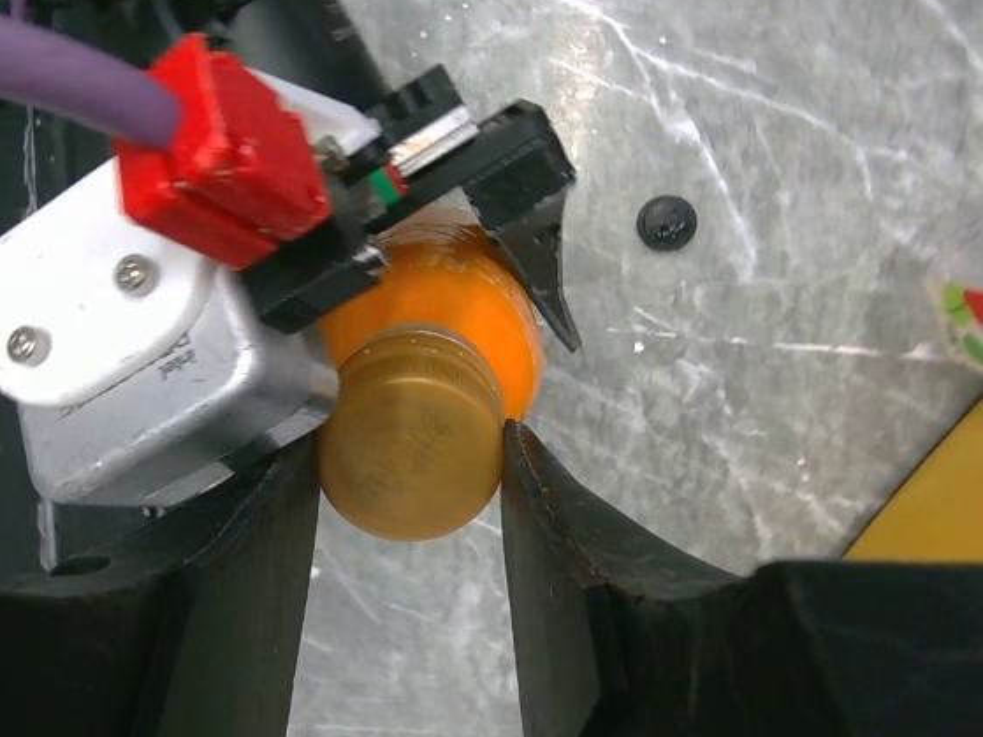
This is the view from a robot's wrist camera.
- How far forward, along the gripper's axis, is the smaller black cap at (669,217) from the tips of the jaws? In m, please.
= 0.215
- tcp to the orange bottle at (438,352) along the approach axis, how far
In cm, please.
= 1.0
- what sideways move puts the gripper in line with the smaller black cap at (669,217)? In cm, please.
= 13.1 right
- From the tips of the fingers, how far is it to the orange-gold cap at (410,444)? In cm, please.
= 1.3
